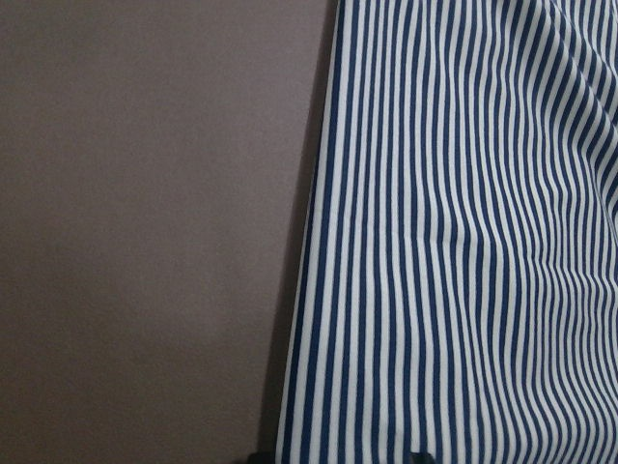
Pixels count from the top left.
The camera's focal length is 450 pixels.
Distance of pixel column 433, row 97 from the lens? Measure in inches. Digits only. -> 8.4
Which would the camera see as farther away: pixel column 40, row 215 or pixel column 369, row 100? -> pixel column 369, row 100
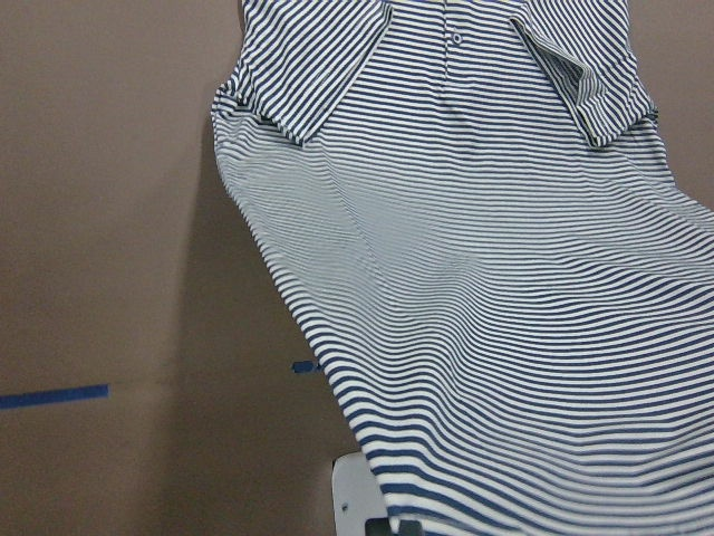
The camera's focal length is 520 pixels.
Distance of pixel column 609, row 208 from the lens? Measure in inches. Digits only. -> 19.9
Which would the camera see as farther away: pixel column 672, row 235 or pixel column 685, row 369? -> pixel column 672, row 235
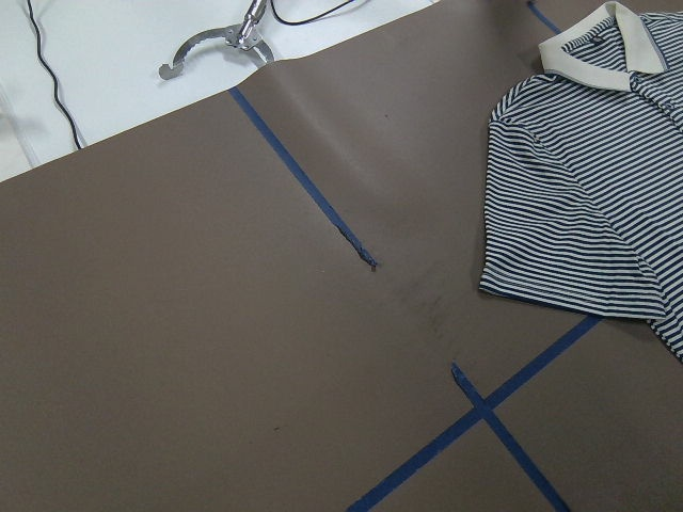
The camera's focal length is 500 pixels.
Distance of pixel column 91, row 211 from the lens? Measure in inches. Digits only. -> 17.6
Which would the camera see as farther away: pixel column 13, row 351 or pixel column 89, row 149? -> pixel column 89, row 149
